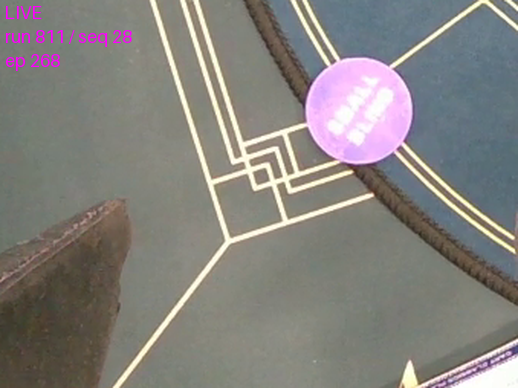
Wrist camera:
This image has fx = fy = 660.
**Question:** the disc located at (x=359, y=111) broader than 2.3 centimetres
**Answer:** Yes

